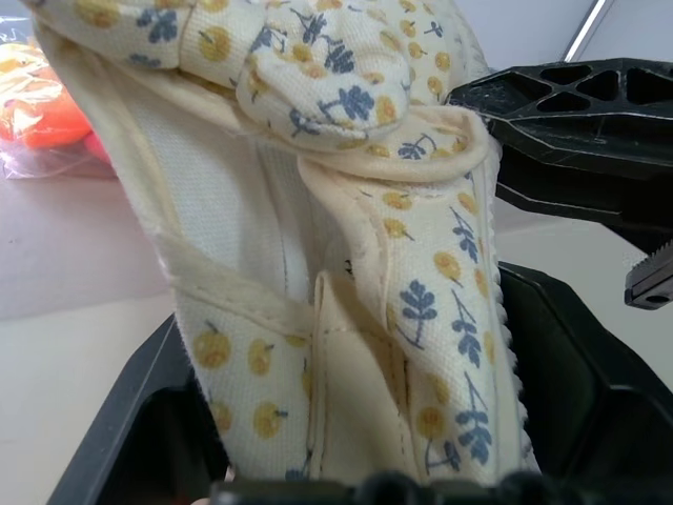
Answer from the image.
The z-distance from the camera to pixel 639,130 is 8.3cm.
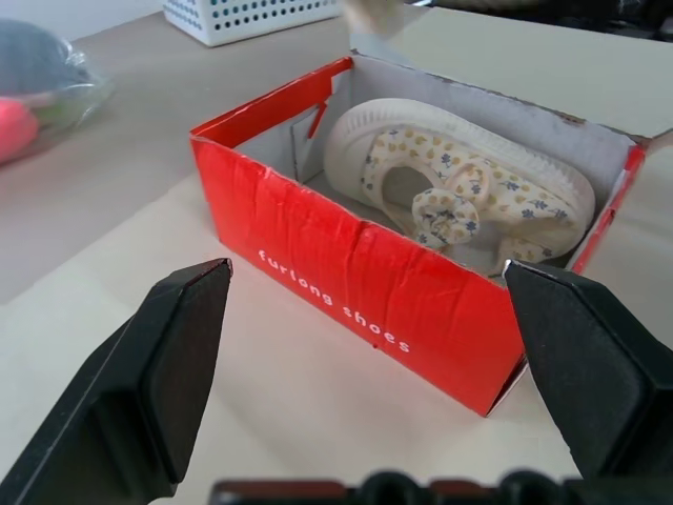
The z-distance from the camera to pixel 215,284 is 9.1cm.
